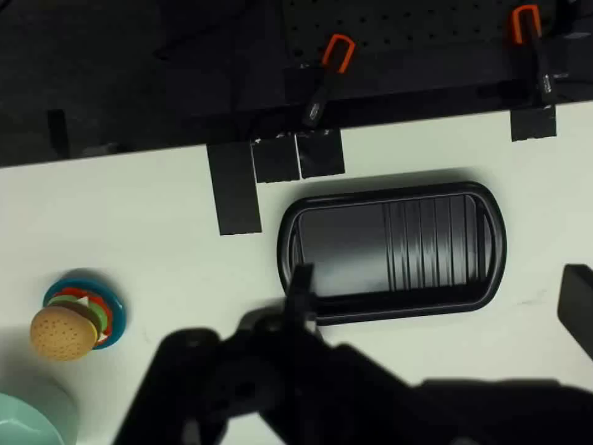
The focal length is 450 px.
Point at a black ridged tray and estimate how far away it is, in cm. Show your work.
Position in the image: (393, 311)
Edge pixels: (277, 265), (507, 242)
Size in pixels = √((507 - 277)² + (265 - 242)²) = 231 px
True size ≈ 26.3 cm
Distance = focal length · true size / size in pixels = 450 · 26.3 / 231 = 51.2 cm
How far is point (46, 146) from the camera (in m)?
1.259
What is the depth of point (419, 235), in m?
0.527
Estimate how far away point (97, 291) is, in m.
0.545
